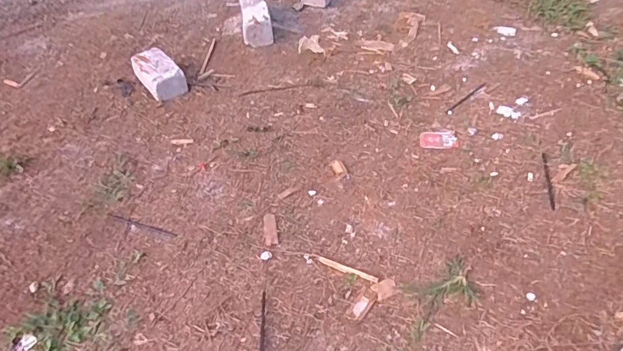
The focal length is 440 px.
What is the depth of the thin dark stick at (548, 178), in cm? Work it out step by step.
Opposite edges: (542, 152), (554, 210)
Physical span ≈ 13.2 cm
Span in pixels = √((554 − 542)² + (210 − 152)²) = 59 px
Distance from the camera = focal length × physical span ÷ span in pixels = 440 × 13.2 ÷ 59 = 98.4 cm
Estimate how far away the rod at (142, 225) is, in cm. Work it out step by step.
Opposite edges: (109, 216), (177, 236)
Physical span ≈ 15.6 cm
Span in pixels = √((177 − 109)² + (236 − 216)²) = 71 px
Distance from the camera = focal length × physical span ÷ span in pixels = 440 × 15.6 ÷ 71 = 96.7 cm
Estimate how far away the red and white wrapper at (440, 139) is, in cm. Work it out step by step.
Opposite edges: (419, 140), (457, 139)
Physical span ≈ 9.8 cm
Span in pixels = √((457 − 419)² + (140 − 139)²) = 38 px
Distance from the camera = focal length × physical span ÷ span in pixels = 440 × 9.8 ÷ 38 = 113.5 cm
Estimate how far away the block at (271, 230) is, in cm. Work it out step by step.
Opposite edges: (268, 213), (271, 246)
Physical span ≈ 6.9 cm
Span in pixels = √((271 − 268)² + (246 − 213)²) = 33 px
Distance from the camera = focal length × physical span ÷ span in pixels = 440 × 6.9 ÷ 33 = 92.0 cm
